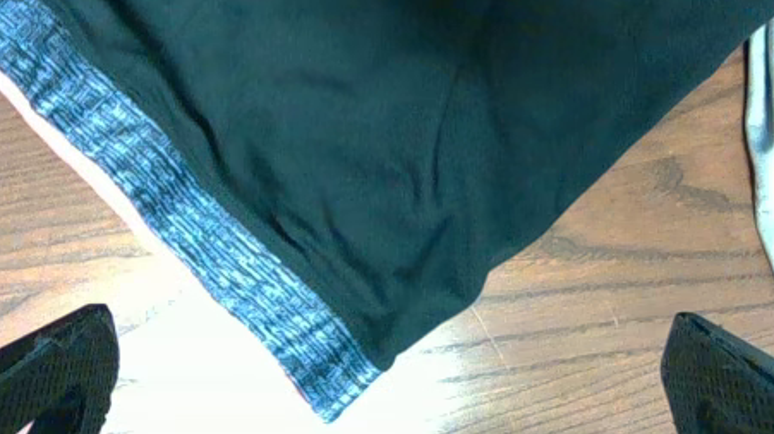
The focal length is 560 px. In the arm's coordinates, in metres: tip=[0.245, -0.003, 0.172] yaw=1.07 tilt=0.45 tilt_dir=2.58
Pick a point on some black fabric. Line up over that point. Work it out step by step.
Black fabric: at (404, 23)
Going straight down, the gripper lands at: (381, 229)
Error right in the image ≈ 0.011 m
Error up in the image ≈ 0.103 m
Image right, in the arm's axes = (cos(yaw), sin(yaw)) = (cos(1.07), sin(1.07)) = (0.480, 0.877)
Image up, in the arm's axes = (-sin(yaw), cos(yaw)) = (-0.877, 0.480)
Move = error right × image right + error up × image up = 0.011 × (0.480, 0.877) + 0.103 × (-0.877, 0.480) = (-0.085, 0.059) m
Target = tip + move = (0.245, -0.003) + (-0.085, 0.059) = (0.160, 0.056) m
Distance to move = √((-0.085)² + 0.059²) = 0.103 m
Lined up before moving (within 0.02 m)? 0.103 ≥ 0.02, so no
